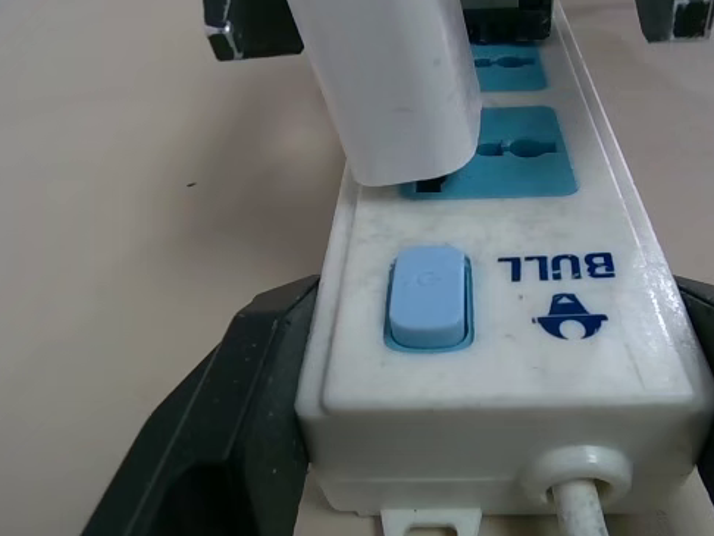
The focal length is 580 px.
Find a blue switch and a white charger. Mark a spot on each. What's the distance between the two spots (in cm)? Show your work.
Blue switch: pixel (428, 295), depth: about 8.5 cm
White charger: pixel (381, 40), depth: about 8.2 cm
Offset in the image plane: about 3.7 cm
Depth offset = 8.5 - 8.2 = 0.3 cm
Total distance = sqrt(offset in the image plane^2 + depth offset^2) = sqrt(3.7^2 + 0.3^2) = 3.7 cm
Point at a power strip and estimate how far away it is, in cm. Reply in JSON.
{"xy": [514, 339], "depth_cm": 8.3}
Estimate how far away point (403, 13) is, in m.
0.080
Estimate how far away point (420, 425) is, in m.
0.078
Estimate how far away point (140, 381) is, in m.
0.116
